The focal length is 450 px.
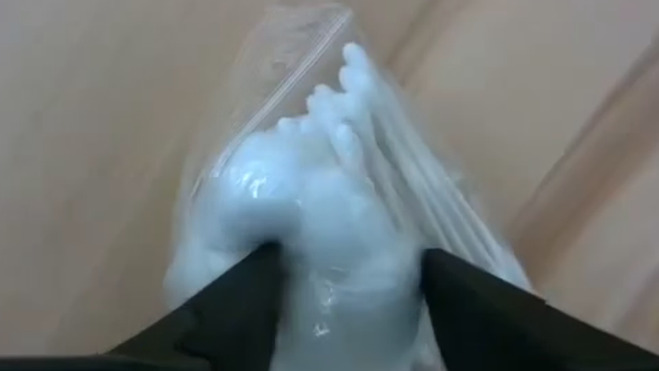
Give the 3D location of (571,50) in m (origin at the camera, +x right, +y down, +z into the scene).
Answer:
(0.063, -0.035, 0.118)

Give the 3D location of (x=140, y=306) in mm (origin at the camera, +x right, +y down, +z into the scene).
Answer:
(-51, 32, 117)

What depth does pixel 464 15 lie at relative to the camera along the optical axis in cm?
11.4

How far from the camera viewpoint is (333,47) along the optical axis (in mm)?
109

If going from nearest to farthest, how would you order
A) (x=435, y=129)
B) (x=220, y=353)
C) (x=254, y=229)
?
1. (x=220, y=353)
2. (x=254, y=229)
3. (x=435, y=129)

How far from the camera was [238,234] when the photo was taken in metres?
0.10

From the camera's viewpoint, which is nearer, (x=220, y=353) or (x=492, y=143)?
(x=220, y=353)

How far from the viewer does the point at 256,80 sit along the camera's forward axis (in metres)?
0.11

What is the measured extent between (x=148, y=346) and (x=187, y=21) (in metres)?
0.08

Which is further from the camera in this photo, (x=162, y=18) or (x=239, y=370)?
(x=162, y=18)

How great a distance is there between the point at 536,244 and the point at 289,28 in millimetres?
88

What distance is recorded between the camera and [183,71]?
0.359 feet

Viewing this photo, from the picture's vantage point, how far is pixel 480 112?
11.8 cm

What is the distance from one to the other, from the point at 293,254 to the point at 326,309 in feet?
0.05

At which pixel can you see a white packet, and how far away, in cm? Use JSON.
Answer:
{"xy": [330, 266], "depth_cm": 9.5}

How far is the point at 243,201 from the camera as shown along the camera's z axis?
9.4 centimetres

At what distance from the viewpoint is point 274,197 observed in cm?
9.3
